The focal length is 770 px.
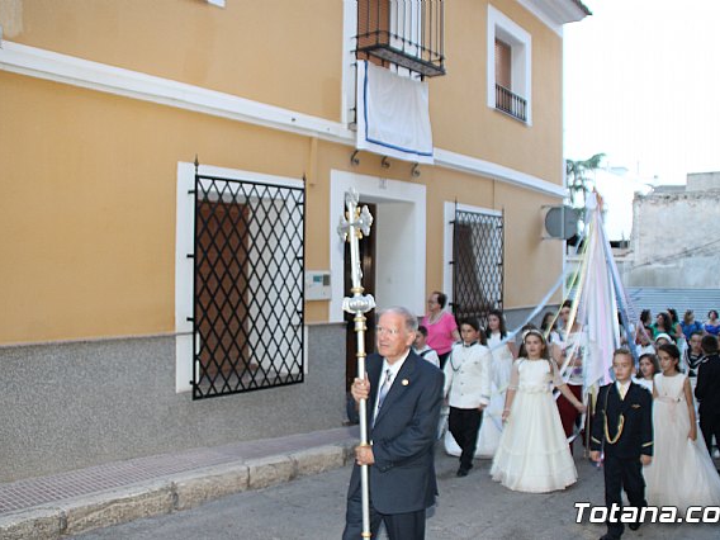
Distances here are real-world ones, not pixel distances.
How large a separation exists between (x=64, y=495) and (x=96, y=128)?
321cm

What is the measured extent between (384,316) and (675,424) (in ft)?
13.4

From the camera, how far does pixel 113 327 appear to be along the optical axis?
7.16 metres

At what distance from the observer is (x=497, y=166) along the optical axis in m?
13.0

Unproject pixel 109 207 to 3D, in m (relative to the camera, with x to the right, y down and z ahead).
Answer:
(-2.31, -0.58, 7.14)

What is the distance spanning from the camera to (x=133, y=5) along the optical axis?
734 centimetres

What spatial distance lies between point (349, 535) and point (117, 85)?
15.5 feet

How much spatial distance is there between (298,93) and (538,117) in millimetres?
7003

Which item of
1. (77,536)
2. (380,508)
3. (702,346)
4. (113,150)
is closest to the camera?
(380,508)

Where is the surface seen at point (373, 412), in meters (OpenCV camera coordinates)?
(0.08, 0.84, 4.54)

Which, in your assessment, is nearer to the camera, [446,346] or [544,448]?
[544,448]

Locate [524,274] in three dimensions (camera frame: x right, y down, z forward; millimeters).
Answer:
(2975, 81, 14031)

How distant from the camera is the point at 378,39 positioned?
10.5 metres

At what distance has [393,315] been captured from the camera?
4398 millimetres

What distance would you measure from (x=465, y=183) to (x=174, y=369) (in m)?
6.17

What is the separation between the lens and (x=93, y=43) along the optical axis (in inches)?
276

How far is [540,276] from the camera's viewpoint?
14.7 meters

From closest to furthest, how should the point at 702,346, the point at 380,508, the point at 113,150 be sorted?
the point at 380,508
the point at 113,150
the point at 702,346

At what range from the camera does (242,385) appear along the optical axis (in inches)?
324

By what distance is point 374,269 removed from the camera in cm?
1145

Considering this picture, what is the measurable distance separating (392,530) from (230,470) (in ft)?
10.1

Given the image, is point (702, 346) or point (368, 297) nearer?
point (368, 297)
